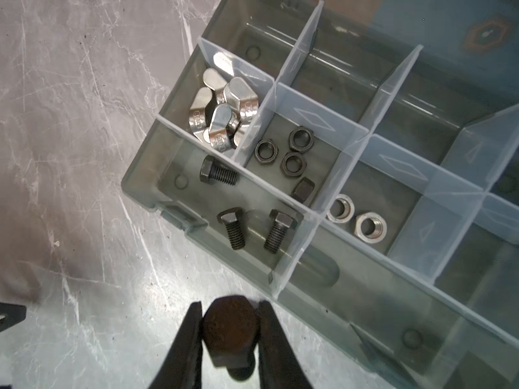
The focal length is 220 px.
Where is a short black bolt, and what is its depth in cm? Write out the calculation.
Location: (212, 172)
Opposite edges: (201, 167), (237, 176)
Size in the image = sqrt((237 - 201)**2 + (176 - 167)**2) = 37 px
Physical size ~ 3.4 cm
Distance from the camera = focal length * physical size / size in the image = 220 * 3.4 / 37 = 20.2 cm
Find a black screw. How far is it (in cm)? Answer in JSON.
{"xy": [230, 216], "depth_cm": 19.3}
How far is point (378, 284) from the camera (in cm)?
18.8
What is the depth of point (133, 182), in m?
0.192
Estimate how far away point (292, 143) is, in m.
0.196
